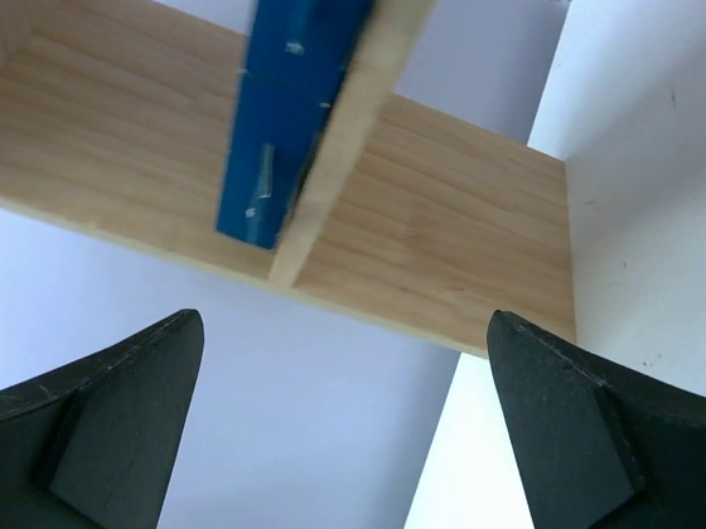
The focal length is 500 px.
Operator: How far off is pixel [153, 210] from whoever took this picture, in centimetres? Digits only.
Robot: 29.5
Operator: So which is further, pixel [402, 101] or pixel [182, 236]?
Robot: pixel [402, 101]
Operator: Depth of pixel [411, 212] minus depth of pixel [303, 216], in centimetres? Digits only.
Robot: 12.7
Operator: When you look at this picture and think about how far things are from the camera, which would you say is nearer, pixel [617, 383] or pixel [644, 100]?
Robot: pixel [617, 383]
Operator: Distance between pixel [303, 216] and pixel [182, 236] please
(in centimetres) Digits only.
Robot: 10.1
